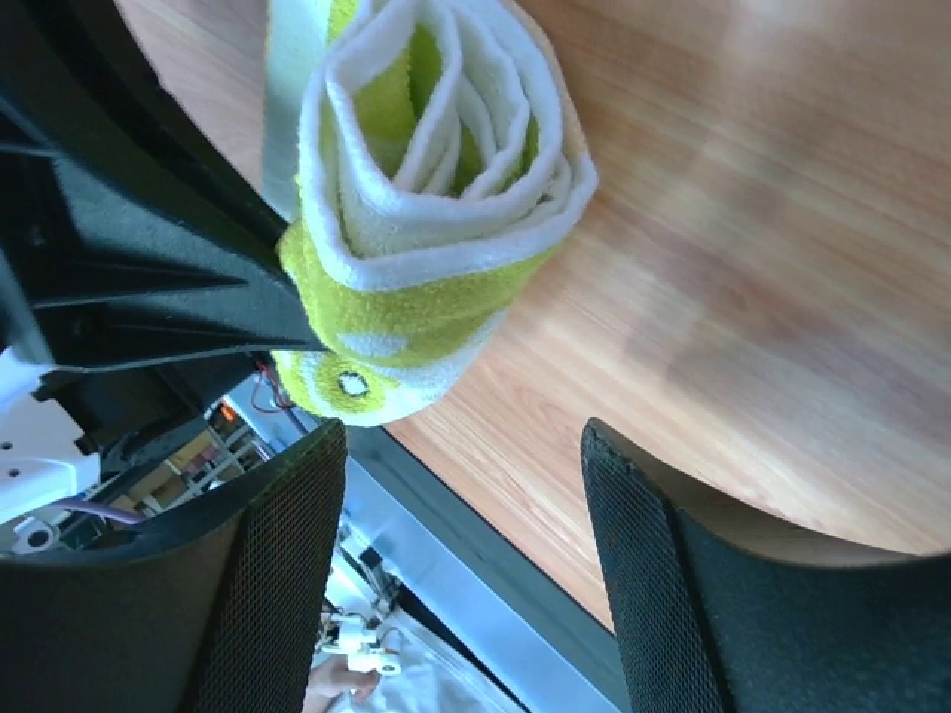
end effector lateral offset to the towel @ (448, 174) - left 0.3 centimetres
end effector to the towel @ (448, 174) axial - 1.2 centimetres
